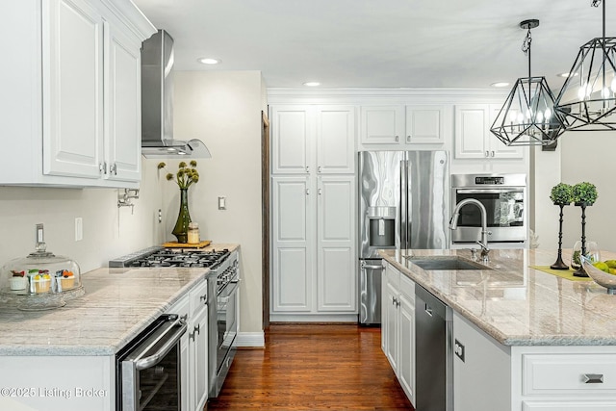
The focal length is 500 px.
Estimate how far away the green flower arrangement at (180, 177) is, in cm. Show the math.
Edges: (157, 169), (197, 169)
True size ≈ 33.7 cm
Size in pixels = 197 − 157 = 40 px
Depth = focal length × true size ÷ size in pixels = 500 × 33.7 ÷ 40 = 421.2 cm
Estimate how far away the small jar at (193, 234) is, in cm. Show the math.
Edges: (193, 222), (193, 244)
True size ≈ 18.0 cm
Size in pixels = 244 − 222 = 22 px
Depth = focal length × true size ÷ size in pixels = 500 × 18.0 ÷ 22 = 409.1 cm
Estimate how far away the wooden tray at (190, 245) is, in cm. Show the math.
Edges: (162, 245), (210, 244)
True size ≈ 38.0 cm
Size in pixels = √((210 − 162)² + (245 − 244)²) = 48 px
Depth = focal length × true size ÷ size in pixels = 500 × 38.0 ÷ 48 = 395.8 cm
